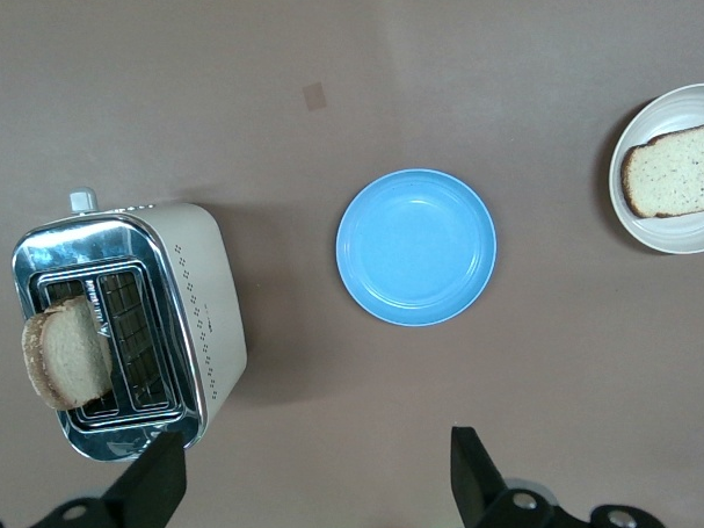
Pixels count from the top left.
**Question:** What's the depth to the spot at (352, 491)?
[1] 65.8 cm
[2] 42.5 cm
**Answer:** 1

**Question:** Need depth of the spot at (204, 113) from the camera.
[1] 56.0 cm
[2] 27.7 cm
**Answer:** 1

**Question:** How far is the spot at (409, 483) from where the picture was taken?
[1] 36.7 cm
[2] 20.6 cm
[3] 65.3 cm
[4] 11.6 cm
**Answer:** 3

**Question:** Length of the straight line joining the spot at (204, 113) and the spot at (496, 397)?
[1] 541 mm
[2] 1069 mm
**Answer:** 1

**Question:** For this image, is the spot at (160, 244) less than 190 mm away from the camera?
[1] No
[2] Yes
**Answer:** 1

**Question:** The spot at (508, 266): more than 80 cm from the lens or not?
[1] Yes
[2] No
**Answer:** 2

